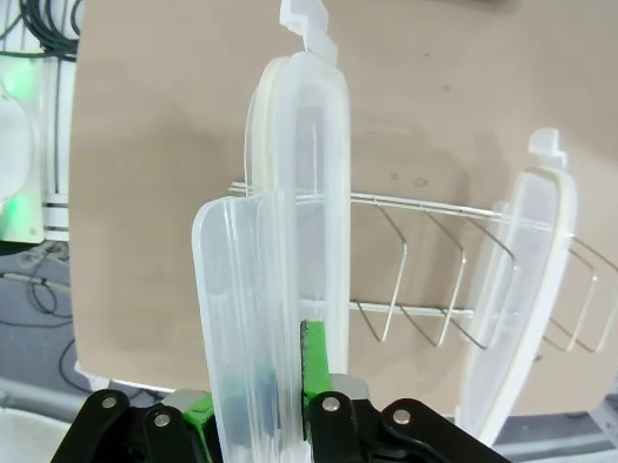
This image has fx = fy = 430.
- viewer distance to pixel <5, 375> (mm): 1330
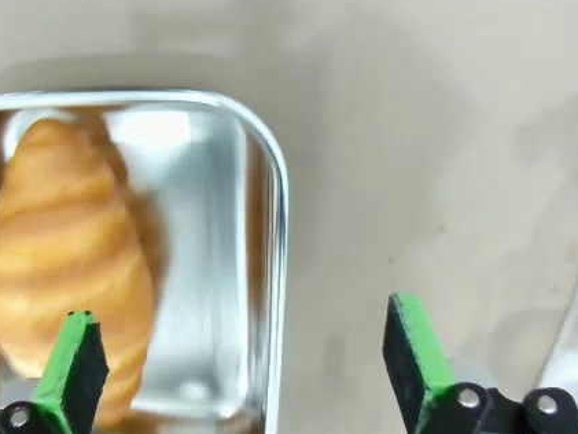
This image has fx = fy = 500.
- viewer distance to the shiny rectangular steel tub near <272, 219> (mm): 204
